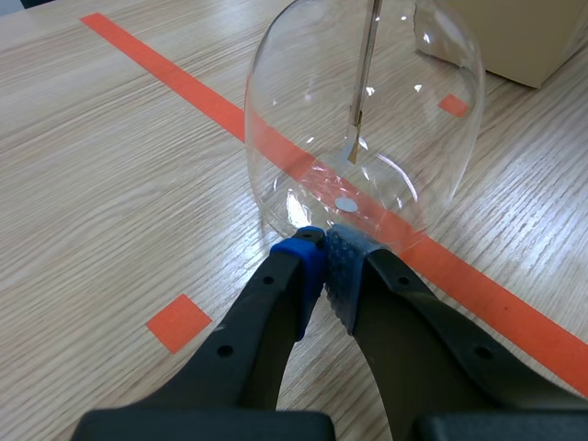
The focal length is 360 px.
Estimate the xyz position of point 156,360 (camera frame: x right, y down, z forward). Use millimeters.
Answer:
(-55, 52, 142)

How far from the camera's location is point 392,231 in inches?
6.81

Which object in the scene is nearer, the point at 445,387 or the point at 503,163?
the point at 445,387

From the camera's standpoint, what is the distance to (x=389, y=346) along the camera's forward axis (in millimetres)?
110

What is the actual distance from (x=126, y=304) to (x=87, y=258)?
0.116ft

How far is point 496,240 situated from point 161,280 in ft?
0.518

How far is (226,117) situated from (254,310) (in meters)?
0.172

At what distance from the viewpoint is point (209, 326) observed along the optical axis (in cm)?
14.9

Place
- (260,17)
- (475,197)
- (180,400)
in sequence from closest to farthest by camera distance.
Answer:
1. (180,400)
2. (475,197)
3. (260,17)

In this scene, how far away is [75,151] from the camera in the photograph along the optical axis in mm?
220

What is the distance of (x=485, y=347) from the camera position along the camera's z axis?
8.2 centimetres

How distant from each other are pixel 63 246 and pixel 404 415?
16.9cm

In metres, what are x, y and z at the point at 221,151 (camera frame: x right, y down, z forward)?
(-0.045, -0.046, 0.215)

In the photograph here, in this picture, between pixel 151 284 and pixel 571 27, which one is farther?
pixel 571 27

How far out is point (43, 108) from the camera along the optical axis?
0.813 feet

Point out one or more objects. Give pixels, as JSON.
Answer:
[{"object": "flask", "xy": [303, 110]}, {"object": "foil leaf", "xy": [356, 129]}]

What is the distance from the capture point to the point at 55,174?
0.683ft

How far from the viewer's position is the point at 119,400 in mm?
133
